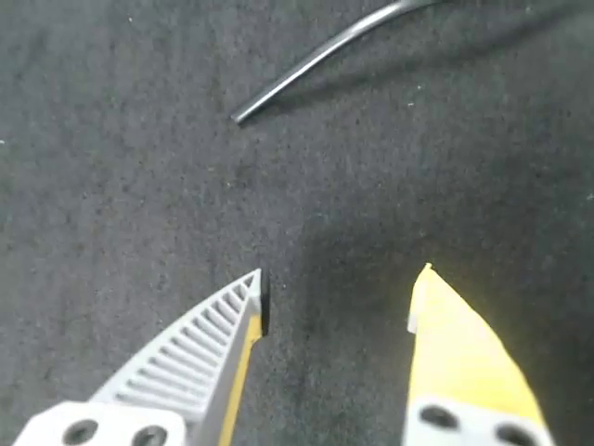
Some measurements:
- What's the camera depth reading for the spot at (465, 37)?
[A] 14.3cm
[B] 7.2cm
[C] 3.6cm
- A
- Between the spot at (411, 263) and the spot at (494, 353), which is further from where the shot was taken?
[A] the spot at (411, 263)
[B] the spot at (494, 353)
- A
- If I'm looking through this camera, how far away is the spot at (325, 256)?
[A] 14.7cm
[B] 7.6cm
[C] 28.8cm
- A
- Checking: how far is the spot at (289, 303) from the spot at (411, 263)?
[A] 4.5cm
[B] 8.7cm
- A
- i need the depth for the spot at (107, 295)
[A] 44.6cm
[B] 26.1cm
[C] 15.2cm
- C
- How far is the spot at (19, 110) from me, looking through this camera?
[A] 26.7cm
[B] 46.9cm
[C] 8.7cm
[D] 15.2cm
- D
